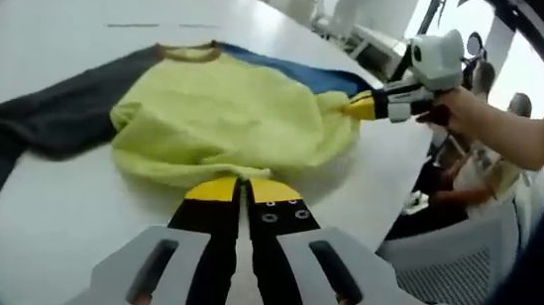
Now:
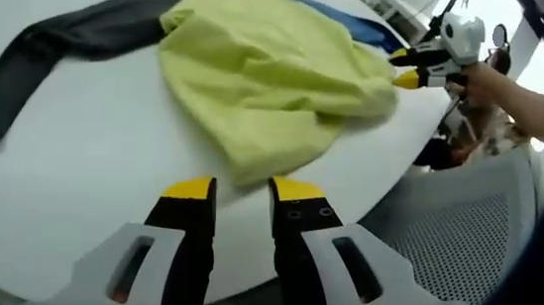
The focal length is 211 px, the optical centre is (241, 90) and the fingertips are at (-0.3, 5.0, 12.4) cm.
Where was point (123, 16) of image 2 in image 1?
[76, 106]
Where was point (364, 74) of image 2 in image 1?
[327, 146]
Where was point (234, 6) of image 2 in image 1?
[189, 87]
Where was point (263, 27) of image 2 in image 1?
[219, 110]
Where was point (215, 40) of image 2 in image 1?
[165, 139]
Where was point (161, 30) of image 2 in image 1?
[112, 126]
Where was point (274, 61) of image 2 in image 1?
[230, 155]
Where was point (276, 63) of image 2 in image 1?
[233, 156]
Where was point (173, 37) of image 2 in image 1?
[124, 137]
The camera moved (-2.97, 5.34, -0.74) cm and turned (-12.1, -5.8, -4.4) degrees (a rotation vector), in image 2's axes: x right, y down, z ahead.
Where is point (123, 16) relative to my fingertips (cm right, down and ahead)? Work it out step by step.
Match in image 1: (76, 106)
Lens distortion: too large to triangulate
Estimated depth ≈ 22.2 cm
Right of the camera ≈ -14.7 cm
Down from the camera ≈ -9.3 cm
Offset = (right, down, depth) − fingertips = (-14.7, -9.3, 22.2) − (-0.3, 5.0, 12.4) = (-14.4, -14.3, 9.8) cm
Between the fingers? no
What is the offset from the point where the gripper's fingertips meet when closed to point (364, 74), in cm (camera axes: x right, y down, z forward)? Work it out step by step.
Match in image 1: (327, 146)
Lens distortion: too large to triangulate
Estimated depth ≈ 26.6 cm
Right of the camera ≈ 17.7 cm
Down from the camera ≈ -2.3 cm
Offset = (right, down, depth) − fingertips = (17.7, -2.3, 26.6) − (-0.3, 5.0, 12.4) = (18.0, -7.3, 14.2) cm
Between the fingers? no
